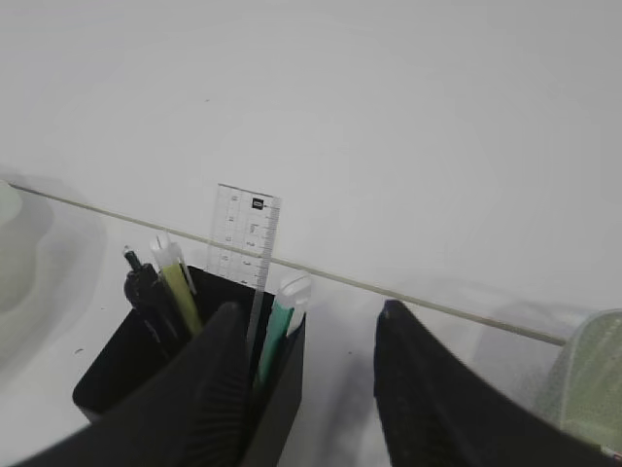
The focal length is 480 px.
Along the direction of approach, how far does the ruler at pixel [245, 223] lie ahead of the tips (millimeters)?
about 96 mm

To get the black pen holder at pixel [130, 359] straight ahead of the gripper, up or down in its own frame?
down

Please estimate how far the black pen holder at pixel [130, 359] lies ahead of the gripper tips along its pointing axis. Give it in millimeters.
about 76 mm

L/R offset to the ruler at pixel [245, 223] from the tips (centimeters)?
left: 2.7 cm

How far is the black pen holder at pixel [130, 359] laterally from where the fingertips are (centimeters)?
left: 8.0 cm

